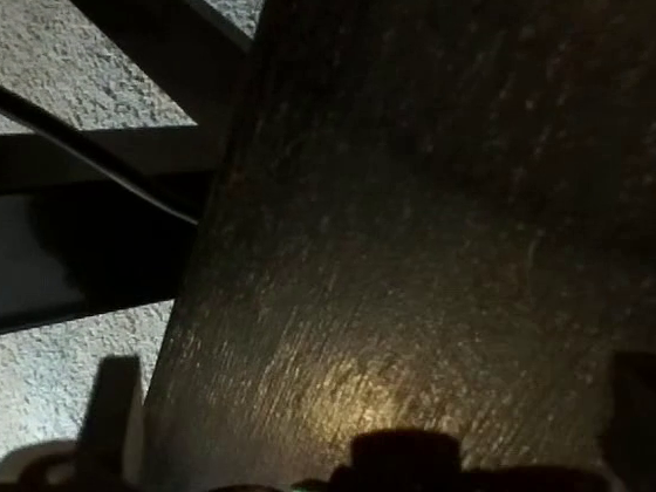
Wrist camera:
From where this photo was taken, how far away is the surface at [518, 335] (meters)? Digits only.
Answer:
0.210
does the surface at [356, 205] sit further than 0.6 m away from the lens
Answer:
No.
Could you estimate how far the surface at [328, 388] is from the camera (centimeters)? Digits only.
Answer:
25.3
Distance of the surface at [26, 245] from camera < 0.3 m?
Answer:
No.
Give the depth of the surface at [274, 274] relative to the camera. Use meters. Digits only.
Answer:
0.261
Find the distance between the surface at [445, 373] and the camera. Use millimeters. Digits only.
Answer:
225
